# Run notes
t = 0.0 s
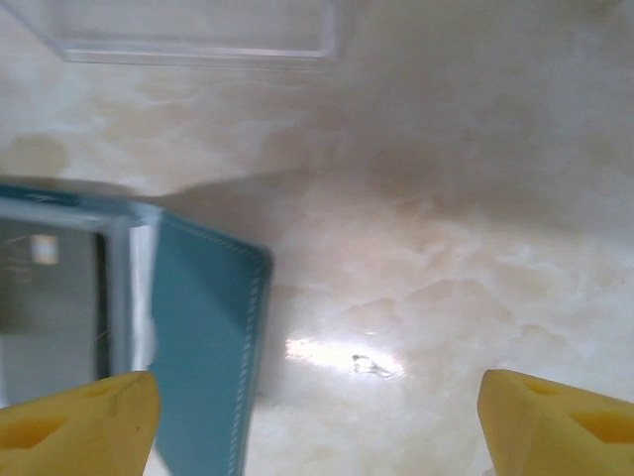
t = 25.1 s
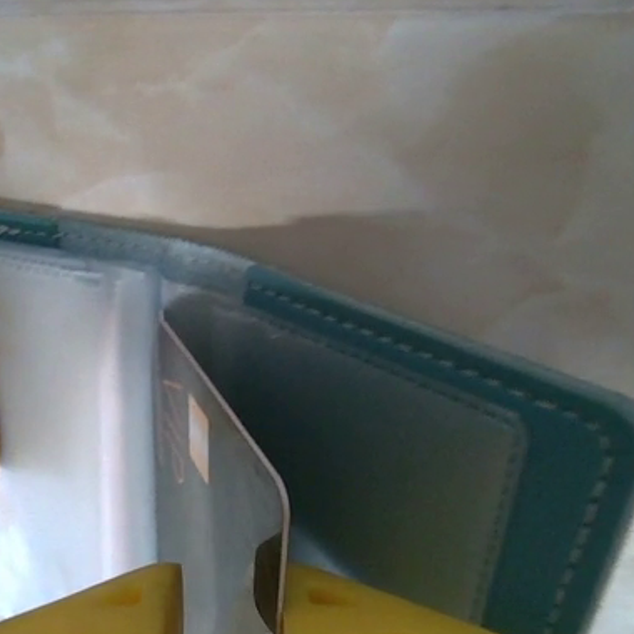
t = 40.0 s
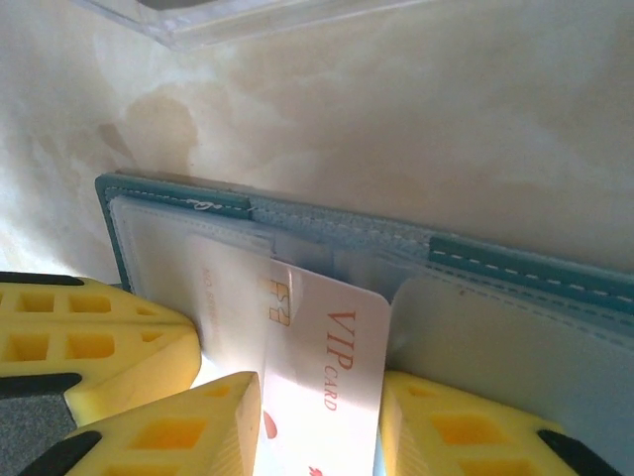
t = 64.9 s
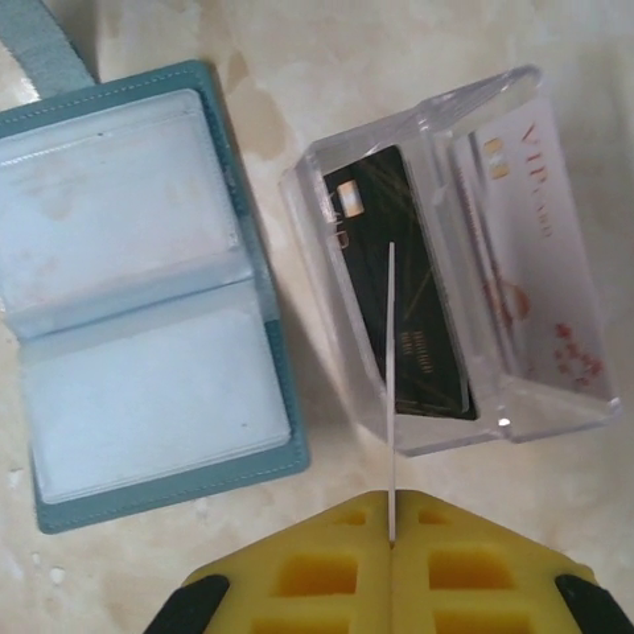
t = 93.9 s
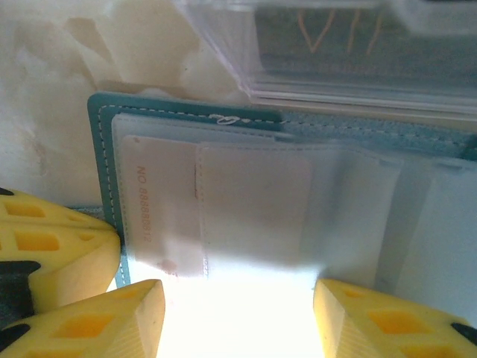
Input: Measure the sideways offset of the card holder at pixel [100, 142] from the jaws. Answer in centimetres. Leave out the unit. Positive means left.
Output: 4.3
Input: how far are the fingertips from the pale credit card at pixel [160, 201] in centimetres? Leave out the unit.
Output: 3.8
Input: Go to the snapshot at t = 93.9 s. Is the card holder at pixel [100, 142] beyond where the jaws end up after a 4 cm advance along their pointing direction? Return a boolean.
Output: False
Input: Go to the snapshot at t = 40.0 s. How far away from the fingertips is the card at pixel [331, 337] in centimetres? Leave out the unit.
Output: 1.6
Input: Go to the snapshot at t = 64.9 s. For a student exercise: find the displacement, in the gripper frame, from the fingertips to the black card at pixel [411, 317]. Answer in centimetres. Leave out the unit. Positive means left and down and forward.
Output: -0.6, 0.0, 8.5
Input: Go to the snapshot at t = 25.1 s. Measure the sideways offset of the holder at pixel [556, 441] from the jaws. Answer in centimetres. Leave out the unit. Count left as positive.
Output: -5.0
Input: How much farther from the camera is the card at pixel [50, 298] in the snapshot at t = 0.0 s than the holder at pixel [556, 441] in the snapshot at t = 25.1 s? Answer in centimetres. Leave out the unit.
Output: 5.7
